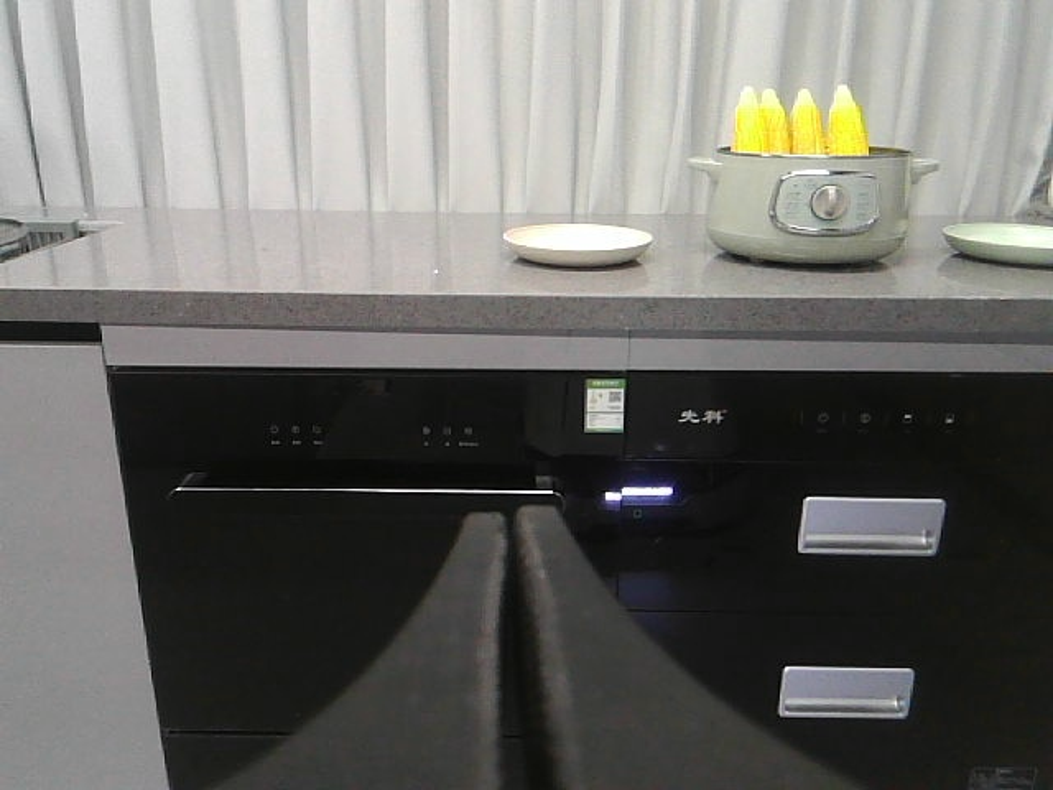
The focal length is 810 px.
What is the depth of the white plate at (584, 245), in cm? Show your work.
Actual size: about 17.6 cm
Endpoints: (509, 245), (650, 245)
Size in pixels = 650 - 509 = 141 px
Distance = focal length * actual size / size in pixels = 810 * 17.6 / 141 = 101.1 cm
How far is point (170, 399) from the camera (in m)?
0.926
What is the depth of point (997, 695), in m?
1.030
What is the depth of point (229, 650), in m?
1.028
